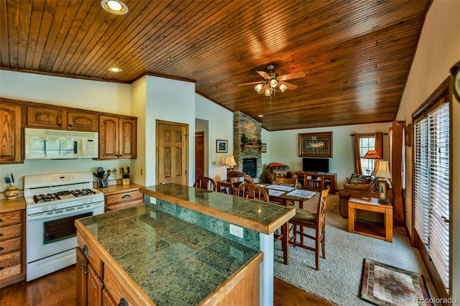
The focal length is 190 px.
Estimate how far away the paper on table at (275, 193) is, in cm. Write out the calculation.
Endpoints: (268, 190), (284, 193)
Real span ~ 29.5 cm
Span in pixels = sqrt((284 - 268)**2 + (193 - 190)**2) = 16 px
Distance = focal length * real span / span in pixels = 190 * 29.5 / 16 = 350.3 cm
